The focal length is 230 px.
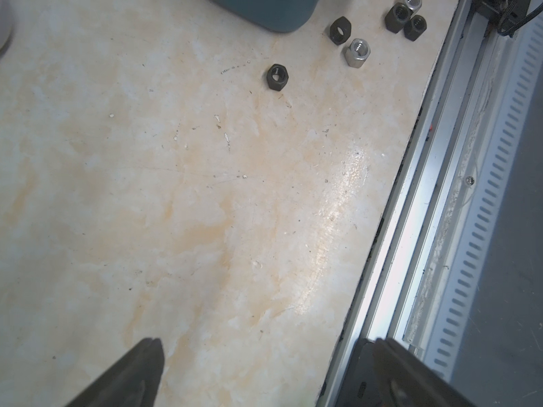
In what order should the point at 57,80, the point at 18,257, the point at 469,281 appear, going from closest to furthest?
the point at 18,257
the point at 57,80
the point at 469,281

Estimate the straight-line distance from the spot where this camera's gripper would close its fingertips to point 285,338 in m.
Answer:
0.15

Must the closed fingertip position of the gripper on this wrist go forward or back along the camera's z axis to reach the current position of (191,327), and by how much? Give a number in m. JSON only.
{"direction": "forward", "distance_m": 0.117}

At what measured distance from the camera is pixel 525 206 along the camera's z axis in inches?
11.66

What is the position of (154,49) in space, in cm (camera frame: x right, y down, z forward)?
(-12.0, -14.7, 23.5)

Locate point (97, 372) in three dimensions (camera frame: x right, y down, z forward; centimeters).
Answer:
(-15.8, 14.3, 19.1)

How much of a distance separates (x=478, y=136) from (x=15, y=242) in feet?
1.65

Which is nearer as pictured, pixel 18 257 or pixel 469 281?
pixel 18 257

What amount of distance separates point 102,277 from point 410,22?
1.381 feet

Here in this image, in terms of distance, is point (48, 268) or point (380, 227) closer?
point (48, 268)

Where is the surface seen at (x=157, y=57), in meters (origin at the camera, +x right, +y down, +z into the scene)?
(-0.116, -0.138, 0.235)

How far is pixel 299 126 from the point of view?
25.5 centimetres

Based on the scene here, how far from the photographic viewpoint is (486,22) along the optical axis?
1.040 ft

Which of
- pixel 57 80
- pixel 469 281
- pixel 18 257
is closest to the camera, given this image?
pixel 18 257

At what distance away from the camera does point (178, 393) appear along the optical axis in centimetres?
19.9

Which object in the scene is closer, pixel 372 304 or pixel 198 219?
pixel 198 219

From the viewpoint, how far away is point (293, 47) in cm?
26.5

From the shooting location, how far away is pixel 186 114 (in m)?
0.23

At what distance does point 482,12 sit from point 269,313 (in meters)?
0.43

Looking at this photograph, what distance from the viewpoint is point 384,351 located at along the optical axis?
0.08 meters

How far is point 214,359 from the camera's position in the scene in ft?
0.69

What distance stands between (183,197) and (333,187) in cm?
15.8

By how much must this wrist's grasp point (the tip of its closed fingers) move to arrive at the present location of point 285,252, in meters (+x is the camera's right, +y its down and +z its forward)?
(0.019, -0.007, 0.143)

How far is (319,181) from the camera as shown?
0.25 m

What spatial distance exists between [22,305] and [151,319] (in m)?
0.11

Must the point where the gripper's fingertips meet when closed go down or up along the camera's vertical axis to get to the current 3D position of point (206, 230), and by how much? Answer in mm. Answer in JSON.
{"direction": "up", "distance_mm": 30}

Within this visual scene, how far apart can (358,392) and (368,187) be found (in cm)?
19.8
